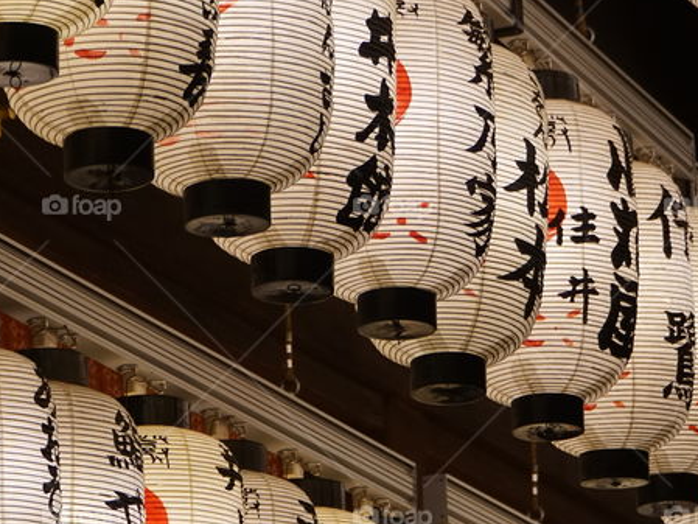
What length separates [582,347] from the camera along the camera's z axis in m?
5.56

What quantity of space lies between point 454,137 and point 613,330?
0.83 m

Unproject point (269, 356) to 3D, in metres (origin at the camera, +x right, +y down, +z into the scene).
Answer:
(-0.22, 0.26, 6.82)

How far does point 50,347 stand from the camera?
5017mm

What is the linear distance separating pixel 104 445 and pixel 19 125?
1571 mm

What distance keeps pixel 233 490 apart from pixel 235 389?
2.32 feet

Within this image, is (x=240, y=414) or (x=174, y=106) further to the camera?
(x=240, y=414)

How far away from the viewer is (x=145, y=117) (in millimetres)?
4152

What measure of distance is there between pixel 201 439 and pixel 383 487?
4.56 ft

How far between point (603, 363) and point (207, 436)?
3.23 ft

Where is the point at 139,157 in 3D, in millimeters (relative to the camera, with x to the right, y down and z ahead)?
(-359, -178, 4196)

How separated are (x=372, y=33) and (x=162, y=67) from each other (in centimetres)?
81

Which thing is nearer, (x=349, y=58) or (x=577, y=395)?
(x=349, y=58)

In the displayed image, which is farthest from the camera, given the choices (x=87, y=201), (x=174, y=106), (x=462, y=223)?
(x=87, y=201)

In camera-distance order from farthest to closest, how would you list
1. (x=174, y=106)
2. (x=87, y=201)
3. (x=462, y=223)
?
(x=87, y=201) > (x=462, y=223) > (x=174, y=106)

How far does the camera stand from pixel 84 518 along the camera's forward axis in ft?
15.0

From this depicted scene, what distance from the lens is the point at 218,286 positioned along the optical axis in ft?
21.9

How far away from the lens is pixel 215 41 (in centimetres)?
421

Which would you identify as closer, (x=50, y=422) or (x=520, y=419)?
(x=50, y=422)

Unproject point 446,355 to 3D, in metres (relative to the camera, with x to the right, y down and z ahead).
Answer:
(0.21, 0.20, 5.27)

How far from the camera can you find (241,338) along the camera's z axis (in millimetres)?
6711

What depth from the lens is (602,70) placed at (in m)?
6.75

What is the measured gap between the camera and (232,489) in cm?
503
